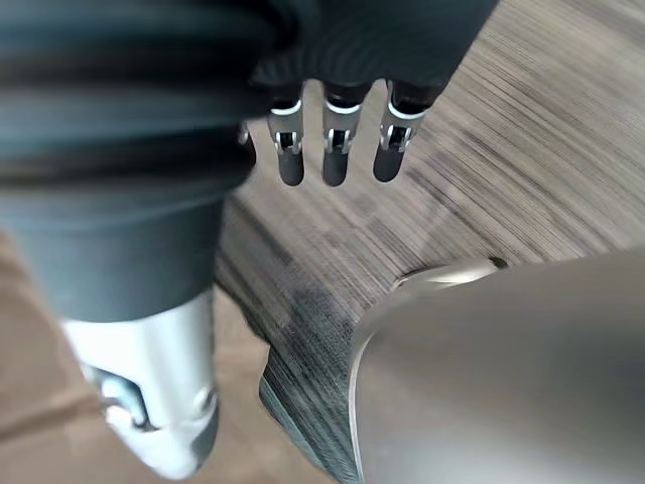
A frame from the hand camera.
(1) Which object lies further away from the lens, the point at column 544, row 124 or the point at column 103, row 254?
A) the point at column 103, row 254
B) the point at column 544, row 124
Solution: B
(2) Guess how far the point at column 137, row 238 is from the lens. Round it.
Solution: 3 in
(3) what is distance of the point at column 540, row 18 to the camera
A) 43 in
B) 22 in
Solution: B
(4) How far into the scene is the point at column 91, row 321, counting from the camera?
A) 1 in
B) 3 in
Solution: B
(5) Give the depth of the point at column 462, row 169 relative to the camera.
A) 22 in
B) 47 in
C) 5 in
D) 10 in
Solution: A
